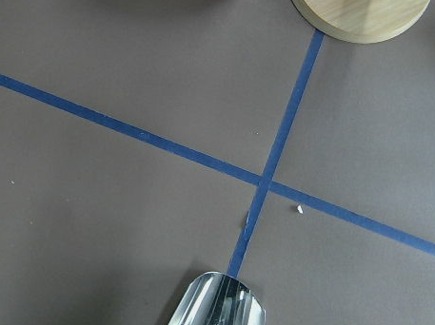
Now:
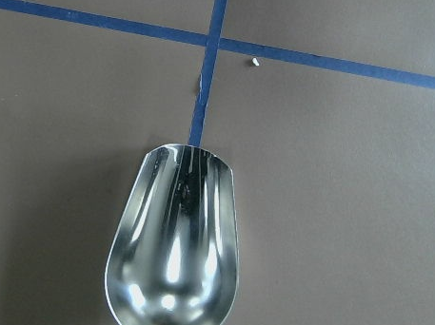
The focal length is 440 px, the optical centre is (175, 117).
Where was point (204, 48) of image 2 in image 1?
[255, 188]
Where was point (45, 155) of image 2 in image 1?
[95, 259]
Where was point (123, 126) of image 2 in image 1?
[170, 246]
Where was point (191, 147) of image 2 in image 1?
[229, 278]
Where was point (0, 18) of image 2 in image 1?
[80, 126]
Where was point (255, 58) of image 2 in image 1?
[300, 205]
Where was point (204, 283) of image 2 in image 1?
out of view
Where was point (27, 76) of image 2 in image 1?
[93, 183]
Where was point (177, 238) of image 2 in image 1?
out of view
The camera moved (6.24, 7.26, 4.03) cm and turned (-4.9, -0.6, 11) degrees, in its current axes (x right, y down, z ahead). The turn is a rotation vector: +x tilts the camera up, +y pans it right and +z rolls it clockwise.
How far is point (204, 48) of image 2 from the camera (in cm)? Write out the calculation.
Same point in image 1: (255, 188)
Lens distortion: small
With the camera's turn undone = (255, 188) rotated by (4.9, 0.6, -11) degrees = (267, 133)
Shift in y = 133 − 48 = 85 px
Pixels from centre = 133 − 117 = 16 px
Depth = (focal length × move down − pixels from centre × move ahead) / shift = (440 × 7.26 − 16 × 4.03) / 85 = (3194.4 − 64.48) / 85 = 3129.92 / 85 = 36.8 cm
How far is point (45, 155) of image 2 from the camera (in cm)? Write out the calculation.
Same point in image 1: (95, 259)
Lens distortion: small
With the camera's turn undone = (95, 259) rotated by (4.9, 0.6, -11) degrees = (126, 230)
Shift in x = 126 − 45 = 81 px
Pixels from centre = 126 − 175 = -49 px
Depth = (focal length × move right − pixels from centre × move ahead) / shift = (440 × 6.24 − (-49) × 4.03) / 81 = (2745.6 − (-197.47)) / 81 = 2943.07 / 81 = 36.3 cm
